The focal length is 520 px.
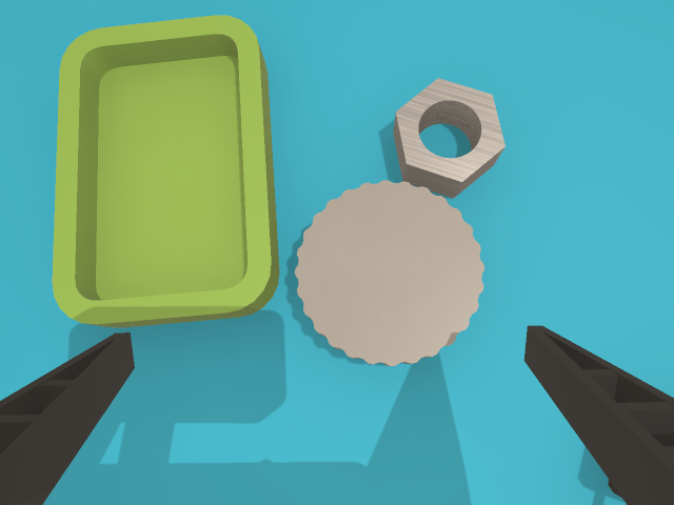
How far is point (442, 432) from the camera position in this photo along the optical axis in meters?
0.166

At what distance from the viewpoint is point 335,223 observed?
0.533ft

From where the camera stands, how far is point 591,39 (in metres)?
0.192

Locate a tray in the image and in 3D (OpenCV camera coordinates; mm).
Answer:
[164,175], at (-61, -28, 187)

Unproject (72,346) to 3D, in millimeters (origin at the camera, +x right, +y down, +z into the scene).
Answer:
(-90, 32, 179)

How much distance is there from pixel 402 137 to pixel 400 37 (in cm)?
5.1

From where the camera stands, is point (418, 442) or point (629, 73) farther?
point (629, 73)

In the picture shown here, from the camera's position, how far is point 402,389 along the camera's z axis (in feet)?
0.556

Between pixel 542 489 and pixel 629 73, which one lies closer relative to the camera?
pixel 542 489

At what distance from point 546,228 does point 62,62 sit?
177 millimetres

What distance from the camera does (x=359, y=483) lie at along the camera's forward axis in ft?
0.539

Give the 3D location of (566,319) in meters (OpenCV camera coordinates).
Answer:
(0.075, 0.022, 0.171)

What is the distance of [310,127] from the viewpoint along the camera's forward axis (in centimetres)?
19.1

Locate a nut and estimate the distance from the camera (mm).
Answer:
(454, 113), 179 mm

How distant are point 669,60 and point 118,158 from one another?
20.2cm

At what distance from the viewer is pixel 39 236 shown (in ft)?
0.616

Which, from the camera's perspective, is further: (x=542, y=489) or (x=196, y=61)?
(x=196, y=61)

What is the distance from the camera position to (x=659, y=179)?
7.06 inches

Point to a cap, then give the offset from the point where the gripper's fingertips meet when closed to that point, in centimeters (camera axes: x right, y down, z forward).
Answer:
[390,273], offset (1.8, -1.5, 4.1)

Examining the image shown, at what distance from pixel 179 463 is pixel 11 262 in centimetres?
9.3
